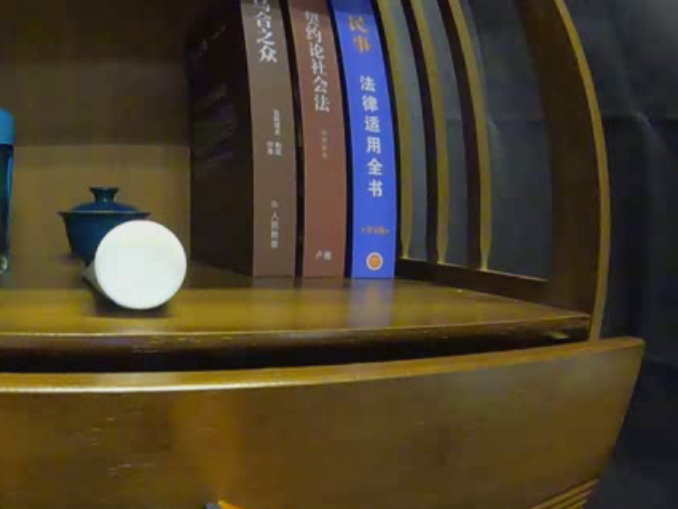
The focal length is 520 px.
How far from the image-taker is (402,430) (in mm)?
167

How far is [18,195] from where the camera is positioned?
428mm

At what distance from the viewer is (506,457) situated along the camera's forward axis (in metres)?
0.199

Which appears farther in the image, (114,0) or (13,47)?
(114,0)

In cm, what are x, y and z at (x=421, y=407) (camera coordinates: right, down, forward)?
(3.2, 5.5, 17.0)

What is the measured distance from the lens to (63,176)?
44.9 cm

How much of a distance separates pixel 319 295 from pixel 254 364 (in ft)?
0.370

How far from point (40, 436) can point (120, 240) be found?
0.108 metres

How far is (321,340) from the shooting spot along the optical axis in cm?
19.3

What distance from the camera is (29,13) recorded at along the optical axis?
0.424m

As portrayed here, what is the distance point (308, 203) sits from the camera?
400mm

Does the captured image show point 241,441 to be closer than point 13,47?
Yes

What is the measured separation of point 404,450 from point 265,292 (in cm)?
15.1

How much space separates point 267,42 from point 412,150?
152 millimetres

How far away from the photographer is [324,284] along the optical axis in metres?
0.355

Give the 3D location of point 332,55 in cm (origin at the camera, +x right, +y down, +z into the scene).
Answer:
(1.1, -18.1, 40.2)

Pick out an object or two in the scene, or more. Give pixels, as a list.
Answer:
- dark lidded cup [99, 220]

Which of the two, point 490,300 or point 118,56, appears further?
point 118,56
